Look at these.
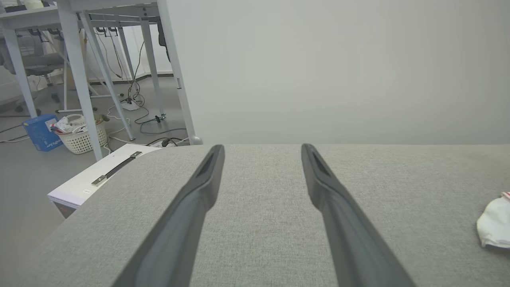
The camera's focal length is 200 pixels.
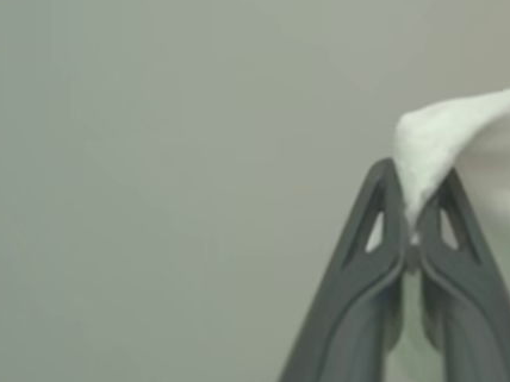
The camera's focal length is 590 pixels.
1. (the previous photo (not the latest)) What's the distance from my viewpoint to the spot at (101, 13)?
993 millimetres
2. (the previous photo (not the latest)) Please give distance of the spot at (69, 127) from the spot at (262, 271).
1393 millimetres
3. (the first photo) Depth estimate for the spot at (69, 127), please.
1067 millimetres
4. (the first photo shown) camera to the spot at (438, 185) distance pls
275 millimetres
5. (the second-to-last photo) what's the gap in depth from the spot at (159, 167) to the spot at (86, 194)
209 millimetres
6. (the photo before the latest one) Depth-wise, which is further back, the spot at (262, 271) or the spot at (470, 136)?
the spot at (470, 136)
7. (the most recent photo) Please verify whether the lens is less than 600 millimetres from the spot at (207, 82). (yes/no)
yes
